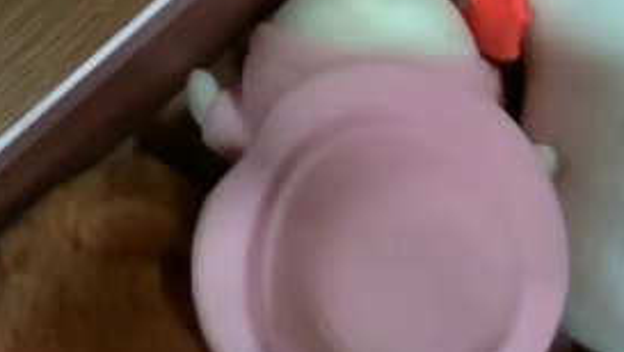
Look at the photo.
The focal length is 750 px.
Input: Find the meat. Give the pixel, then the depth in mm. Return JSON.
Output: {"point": null, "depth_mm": null}
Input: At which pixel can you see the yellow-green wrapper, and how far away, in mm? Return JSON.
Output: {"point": null, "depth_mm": null}
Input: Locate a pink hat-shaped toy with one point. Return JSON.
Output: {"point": [382, 241]}
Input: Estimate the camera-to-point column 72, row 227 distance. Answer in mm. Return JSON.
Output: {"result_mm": 139}
